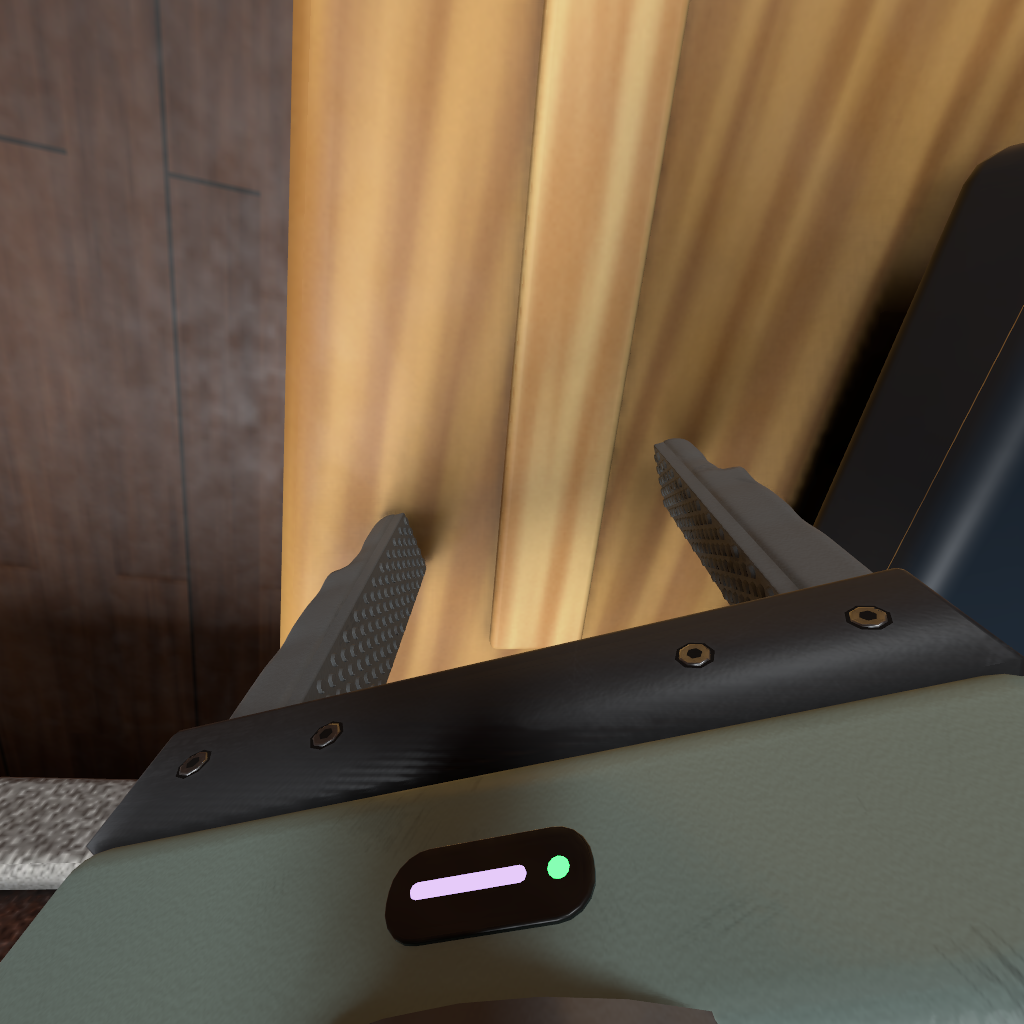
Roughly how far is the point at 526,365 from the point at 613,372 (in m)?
0.029

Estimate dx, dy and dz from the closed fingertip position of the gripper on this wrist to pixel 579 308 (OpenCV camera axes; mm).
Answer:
(13, -62, -24)

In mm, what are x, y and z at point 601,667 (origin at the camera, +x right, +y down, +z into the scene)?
(12, 20, 68)

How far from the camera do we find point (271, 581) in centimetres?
104.8

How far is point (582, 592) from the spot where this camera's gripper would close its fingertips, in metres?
0.042

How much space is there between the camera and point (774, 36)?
147 millimetres

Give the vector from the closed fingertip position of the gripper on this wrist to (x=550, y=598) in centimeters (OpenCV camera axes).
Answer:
(0.7, 3.4, 1.7)

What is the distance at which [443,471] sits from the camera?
0.608ft

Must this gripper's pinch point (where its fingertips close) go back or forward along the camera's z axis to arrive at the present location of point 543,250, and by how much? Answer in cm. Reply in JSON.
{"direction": "back", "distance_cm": 3.2}

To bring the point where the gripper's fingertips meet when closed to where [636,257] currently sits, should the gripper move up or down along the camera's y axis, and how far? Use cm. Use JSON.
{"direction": "up", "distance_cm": 7.6}

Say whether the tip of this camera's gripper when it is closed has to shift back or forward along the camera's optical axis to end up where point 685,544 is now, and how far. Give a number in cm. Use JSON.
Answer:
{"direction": "forward", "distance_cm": 2.5}

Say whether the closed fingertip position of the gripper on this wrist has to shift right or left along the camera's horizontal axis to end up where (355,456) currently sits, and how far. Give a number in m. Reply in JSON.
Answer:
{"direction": "left", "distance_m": 0.061}

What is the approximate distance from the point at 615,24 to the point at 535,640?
19.3cm

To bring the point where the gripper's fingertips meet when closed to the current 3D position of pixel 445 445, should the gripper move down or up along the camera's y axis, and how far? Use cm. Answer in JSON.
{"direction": "up", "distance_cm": 2.2}

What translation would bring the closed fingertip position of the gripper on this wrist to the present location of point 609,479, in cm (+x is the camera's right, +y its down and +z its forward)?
(2.8, -1.1, 0.9)

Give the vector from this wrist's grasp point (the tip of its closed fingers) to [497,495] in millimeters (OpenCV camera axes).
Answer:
(-13, -5, 6)

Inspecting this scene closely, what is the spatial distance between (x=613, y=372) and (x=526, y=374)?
1.13 inches

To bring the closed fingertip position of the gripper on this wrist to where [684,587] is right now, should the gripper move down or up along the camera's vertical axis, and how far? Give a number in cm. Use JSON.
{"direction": "down", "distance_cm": 3.2}

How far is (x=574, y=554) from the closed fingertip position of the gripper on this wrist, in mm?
25

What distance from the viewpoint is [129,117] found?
28.98 inches
